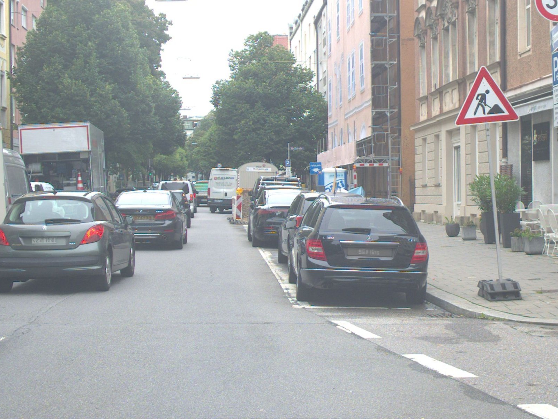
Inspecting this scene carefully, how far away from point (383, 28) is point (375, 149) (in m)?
7.09

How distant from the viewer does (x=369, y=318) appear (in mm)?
14306

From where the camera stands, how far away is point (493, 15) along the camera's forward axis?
1391 inches

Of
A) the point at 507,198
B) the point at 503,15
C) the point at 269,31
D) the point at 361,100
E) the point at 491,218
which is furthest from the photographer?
the point at 269,31

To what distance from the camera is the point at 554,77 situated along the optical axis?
28.2 m

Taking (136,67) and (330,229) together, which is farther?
(136,67)

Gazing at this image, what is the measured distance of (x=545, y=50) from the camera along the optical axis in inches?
1166

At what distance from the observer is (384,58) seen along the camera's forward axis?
50707mm

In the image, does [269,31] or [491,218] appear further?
[269,31]

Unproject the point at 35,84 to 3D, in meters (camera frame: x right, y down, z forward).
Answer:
(-12.41, -6.33, 60.93)

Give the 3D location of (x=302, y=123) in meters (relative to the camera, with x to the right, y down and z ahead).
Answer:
(1.51, -5.54, 77.22)

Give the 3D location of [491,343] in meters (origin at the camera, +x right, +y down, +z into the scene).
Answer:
(2.10, 1.32, 11.79)

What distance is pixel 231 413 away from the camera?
806 centimetres

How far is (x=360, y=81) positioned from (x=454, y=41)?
60.7 ft

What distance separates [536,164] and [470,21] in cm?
866

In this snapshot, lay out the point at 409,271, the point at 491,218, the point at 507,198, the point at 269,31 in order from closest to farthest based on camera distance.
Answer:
the point at 409,271, the point at 507,198, the point at 491,218, the point at 269,31

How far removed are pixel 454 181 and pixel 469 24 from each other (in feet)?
19.5

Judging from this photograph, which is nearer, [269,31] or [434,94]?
[434,94]

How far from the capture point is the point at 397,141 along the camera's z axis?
55976mm

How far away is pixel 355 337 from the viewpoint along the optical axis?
12329mm

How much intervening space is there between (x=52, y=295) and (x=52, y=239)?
0.81 meters

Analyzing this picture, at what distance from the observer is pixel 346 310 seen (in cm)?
1530

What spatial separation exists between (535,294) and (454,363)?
579cm
